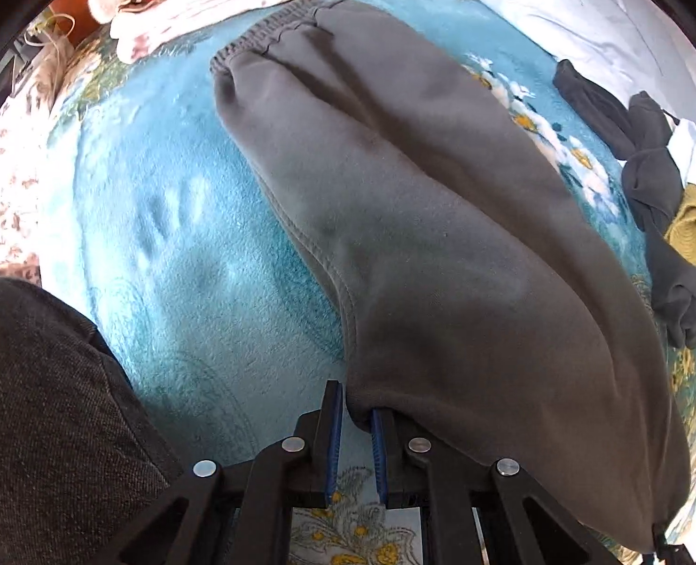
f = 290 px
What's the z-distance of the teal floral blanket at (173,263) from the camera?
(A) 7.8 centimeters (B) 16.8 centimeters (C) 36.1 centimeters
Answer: (B)
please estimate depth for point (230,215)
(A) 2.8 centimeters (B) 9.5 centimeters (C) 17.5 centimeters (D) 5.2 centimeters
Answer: (C)
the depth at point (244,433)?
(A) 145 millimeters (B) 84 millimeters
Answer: (A)
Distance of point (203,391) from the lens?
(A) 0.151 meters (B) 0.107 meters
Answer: (A)
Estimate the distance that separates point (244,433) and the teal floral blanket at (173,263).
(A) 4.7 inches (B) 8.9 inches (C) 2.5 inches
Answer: (A)
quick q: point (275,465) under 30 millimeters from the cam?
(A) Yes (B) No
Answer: (B)
